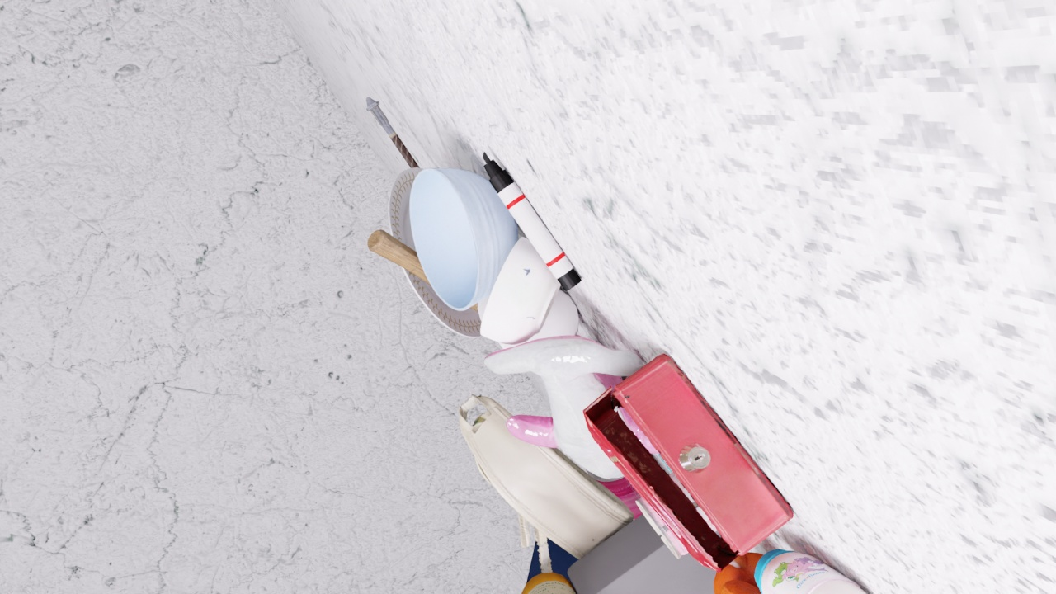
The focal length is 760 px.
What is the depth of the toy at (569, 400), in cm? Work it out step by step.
Edge pixels: (484, 364), (643, 364)
True size across the line of sight: about 16.7 cm
Size in pixels = 643 - 484 = 159 px
Distance from the camera = focal length * true size / size in pixels = 760 * 16.7 / 159 = 79.8 cm
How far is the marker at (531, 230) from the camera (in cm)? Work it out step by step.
Edge pixels: (483, 154), (573, 286)
True size across the line of sight: about 14.6 cm
Size in pixels = sqrt((573 - 483)^2 + (286 - 154)^2) = 160 px
Distance from the camera = focal length * true size / size in pixels = 760 * 14.6 / 160 = 69.3 cm
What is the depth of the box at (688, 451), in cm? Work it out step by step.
Edge pixels: (620, 383), (754, 548)
True size across the line of sight: about 17.1 cm
Size in pixels = sqrt((754 - 620)^2 + (548 - 383)^2) = 213 px
Distance from the camera = focal length * true size / size in pixels = 760 * 17.1 / 213 = 61.0 cm
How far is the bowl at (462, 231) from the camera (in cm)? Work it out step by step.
Edge pixels: (461, 169), (461, 310)
True size across the line of sight: about 14.9 cm
Size in pixels = 310 - 169 = 141 px
Distance from the camera = focal length * true size / size in pixels = 760 * 14.9 / 141 = 80.3 cm
